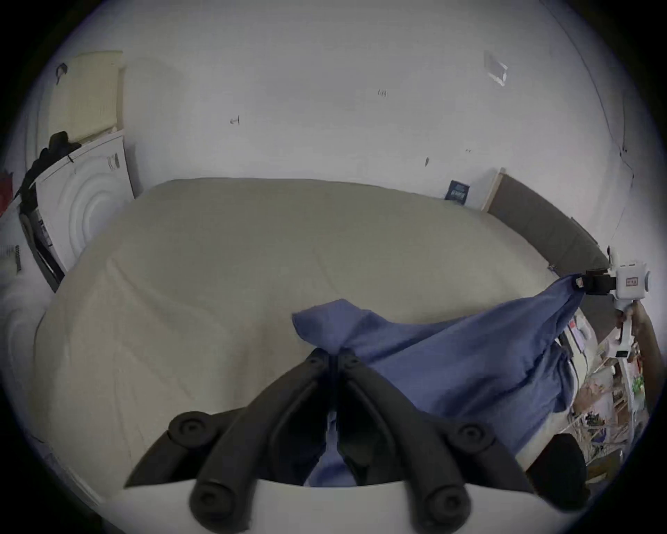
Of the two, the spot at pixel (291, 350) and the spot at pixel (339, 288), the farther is the spot at pixel (339, 288).
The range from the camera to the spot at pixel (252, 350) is 24.9 cm.
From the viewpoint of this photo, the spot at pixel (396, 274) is 42.1 cm away.
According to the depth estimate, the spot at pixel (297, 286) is 35.1 cm from the camera.
